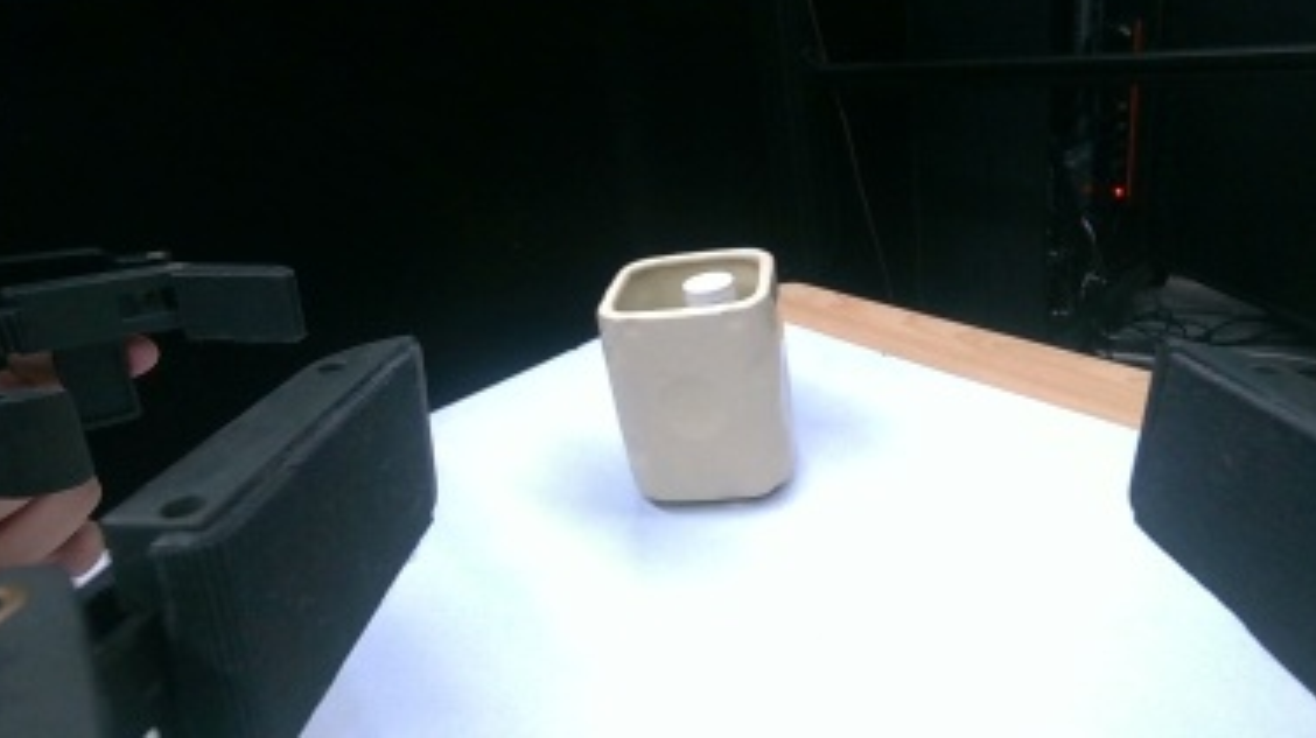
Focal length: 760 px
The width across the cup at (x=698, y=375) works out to 0.083 m.
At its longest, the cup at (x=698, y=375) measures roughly 0.133 m.
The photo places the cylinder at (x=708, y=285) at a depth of 0.386 m.
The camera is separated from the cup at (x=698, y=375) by 0.350 m.
